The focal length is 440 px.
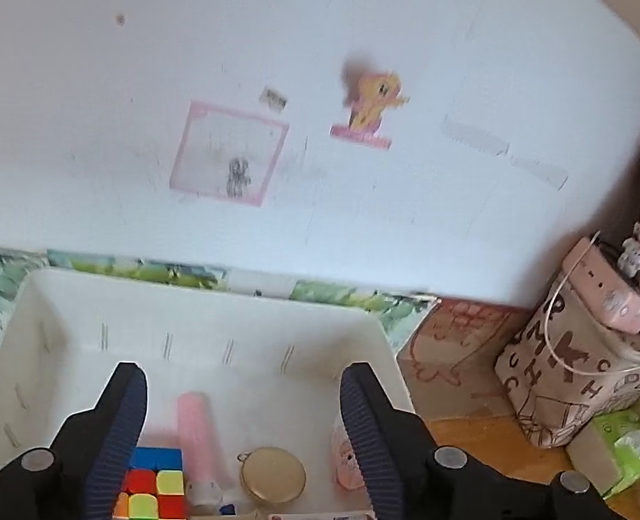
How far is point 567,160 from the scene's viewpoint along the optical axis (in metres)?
0.390

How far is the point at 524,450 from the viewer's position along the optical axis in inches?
17.83

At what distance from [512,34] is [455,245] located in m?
0.203

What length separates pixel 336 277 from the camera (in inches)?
15.83

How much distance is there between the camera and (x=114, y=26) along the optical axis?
0.230m

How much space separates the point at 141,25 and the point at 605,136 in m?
0.440

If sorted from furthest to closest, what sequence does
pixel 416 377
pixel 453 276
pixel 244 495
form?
pixel 416 377
pixel 453 276
pixel 244 495

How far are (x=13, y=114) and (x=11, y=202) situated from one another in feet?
0.240

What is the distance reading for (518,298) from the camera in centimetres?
49.7

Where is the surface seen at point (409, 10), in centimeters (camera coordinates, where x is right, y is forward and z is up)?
(7.0, 27.1, 17.3)

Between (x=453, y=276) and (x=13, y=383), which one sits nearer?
(x=13, y=383)

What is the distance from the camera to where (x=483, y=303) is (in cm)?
48.2

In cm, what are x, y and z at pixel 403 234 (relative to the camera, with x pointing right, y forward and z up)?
(7.5, 39.1, 2.3)

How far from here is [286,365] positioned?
0.427 m

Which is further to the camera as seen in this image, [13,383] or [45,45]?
[13,383]

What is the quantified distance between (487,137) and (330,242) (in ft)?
0.541

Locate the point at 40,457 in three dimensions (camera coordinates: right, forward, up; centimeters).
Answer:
(-5.3, 6.7, -3.9)

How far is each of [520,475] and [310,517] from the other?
272mm

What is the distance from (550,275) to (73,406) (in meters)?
0.527

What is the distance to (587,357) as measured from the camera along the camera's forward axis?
0.412 m

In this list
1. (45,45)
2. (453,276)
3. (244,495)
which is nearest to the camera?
(45,45)

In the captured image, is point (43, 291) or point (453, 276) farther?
point (453, 276)

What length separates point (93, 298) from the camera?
0.333 m
